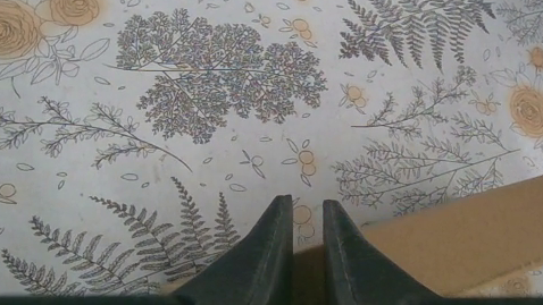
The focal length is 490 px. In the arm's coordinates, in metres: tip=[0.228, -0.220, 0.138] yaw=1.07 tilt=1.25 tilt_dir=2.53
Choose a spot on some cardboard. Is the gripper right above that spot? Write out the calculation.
Cardboard: at (507, 229)
Where the gripper would land: (229, 264)
Offset right in the picture ≈ 0.073 m
Offset up in the picture ≈ 0.000 m
Picture right, in the arm's axes = (cos(yaw), sin(yaw)) = (cos(1.07), sin(1.07)) = (0.480, 0.877)
Picture up, in the arm's axes = (-sin(yaw), cos(yaw)) = (-0.877, 0.480)
Move = offset right × picture right + offset up × picture up = 0.073 × (0.480, 0.877) + 0.000 × (-0.877, 0.480) = (0.035, 0.064) m
Target = tip + move = (0.228, -0.220) + (0.035, 0.064) = (0.263, -0.156) m
Length of the move = √(0.035² + 0.064²) = 0.073 m
Lined up (within 0.02 m)? 0.073 ≥ 0.02, so no
